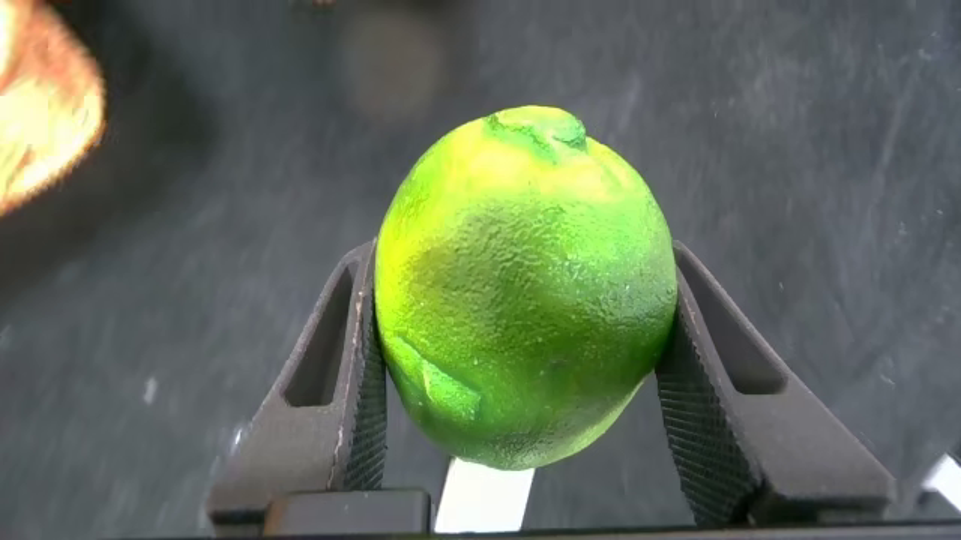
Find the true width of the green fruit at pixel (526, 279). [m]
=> 0.055
